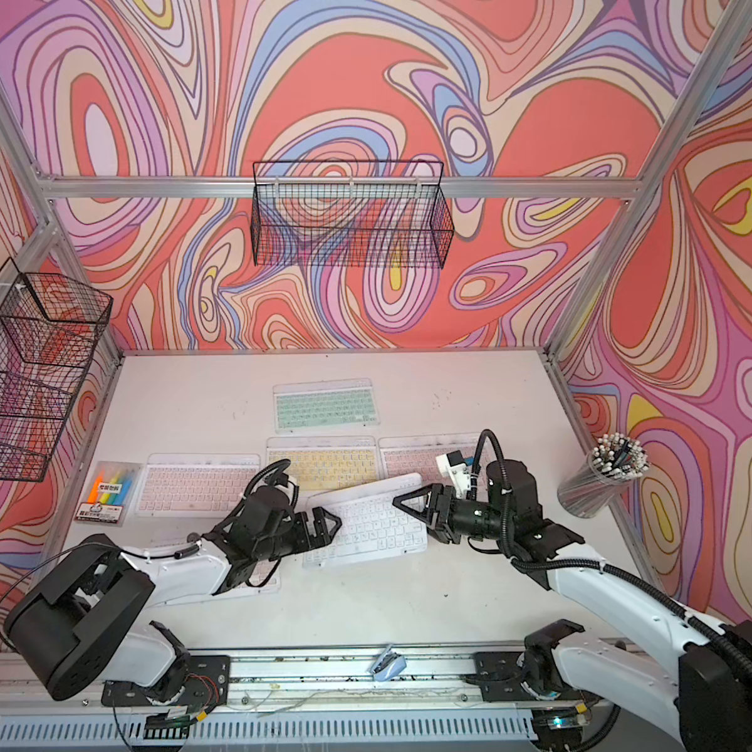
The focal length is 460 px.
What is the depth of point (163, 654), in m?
0.617
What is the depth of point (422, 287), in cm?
112.5
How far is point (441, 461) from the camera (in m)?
0.803
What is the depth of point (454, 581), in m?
0.864
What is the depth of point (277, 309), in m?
1.169
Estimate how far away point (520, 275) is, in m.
1.094
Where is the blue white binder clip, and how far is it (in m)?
(391, 664), 0.751 m
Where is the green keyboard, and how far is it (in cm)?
(309, 405), 111.7 cm
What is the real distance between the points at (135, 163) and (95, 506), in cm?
68.2
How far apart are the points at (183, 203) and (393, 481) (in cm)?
71.0
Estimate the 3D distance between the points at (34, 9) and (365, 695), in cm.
119.7
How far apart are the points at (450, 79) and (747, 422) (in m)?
0.735
